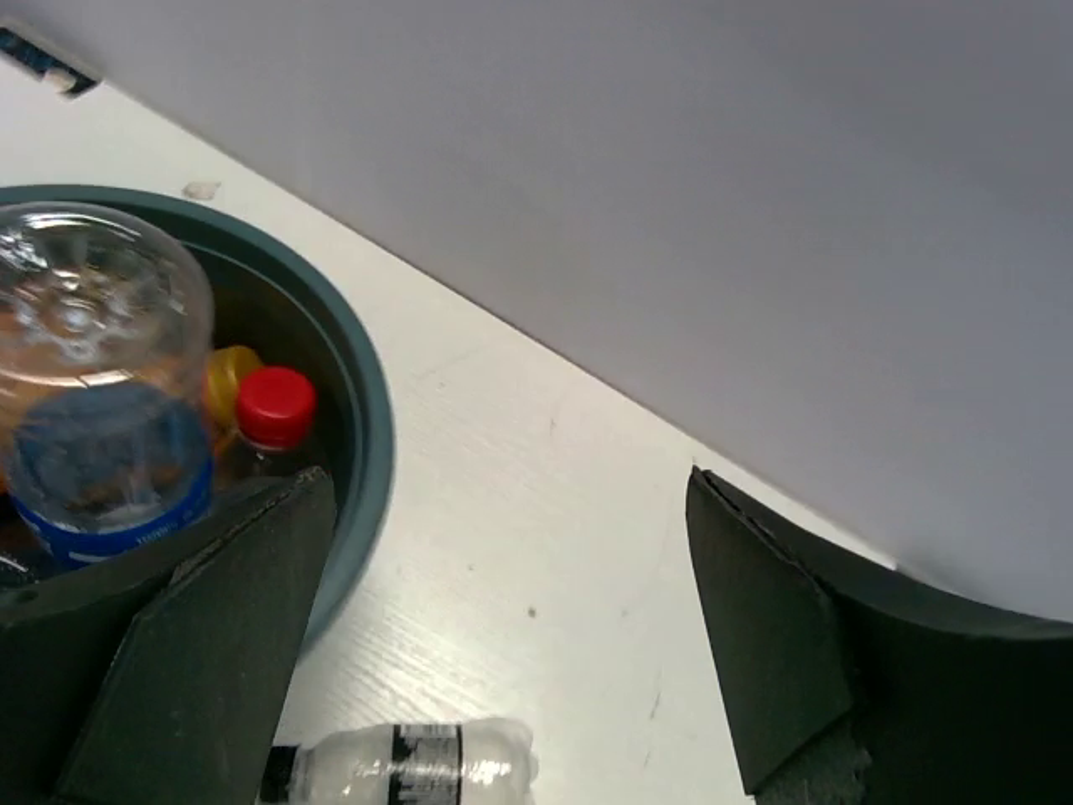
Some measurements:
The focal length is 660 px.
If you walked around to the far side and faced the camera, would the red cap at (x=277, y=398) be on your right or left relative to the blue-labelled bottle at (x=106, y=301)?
Left
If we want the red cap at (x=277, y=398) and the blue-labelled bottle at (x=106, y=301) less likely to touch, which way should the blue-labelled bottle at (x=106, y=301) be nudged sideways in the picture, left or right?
Left
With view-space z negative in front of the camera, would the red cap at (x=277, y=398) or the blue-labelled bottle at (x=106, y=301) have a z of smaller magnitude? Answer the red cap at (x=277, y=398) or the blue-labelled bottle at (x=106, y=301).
The blue-labelled bottle
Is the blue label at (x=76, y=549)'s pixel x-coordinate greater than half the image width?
No
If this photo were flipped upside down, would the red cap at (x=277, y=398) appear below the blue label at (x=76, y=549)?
Yes
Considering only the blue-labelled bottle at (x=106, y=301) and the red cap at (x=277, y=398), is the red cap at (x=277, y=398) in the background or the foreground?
The background
